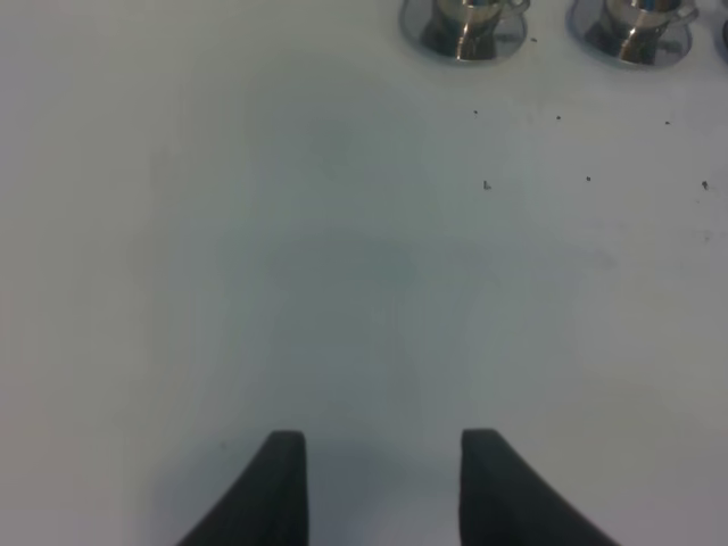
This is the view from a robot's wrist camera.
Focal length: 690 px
[request] The spot at (200,262) is how far from the camera? (in cm)
[reply] 38.2cm
[request] Could you check if the spot at (44,379) is closer to the camera than 20cm? Yes or no?
[reply] no
[request] At which pixel can you see the plain white tabletop, and how far away, in cm?
[reply] (229,228), 39.6cm
[request] Point to a round steel saucer.
[reply] (431,34)
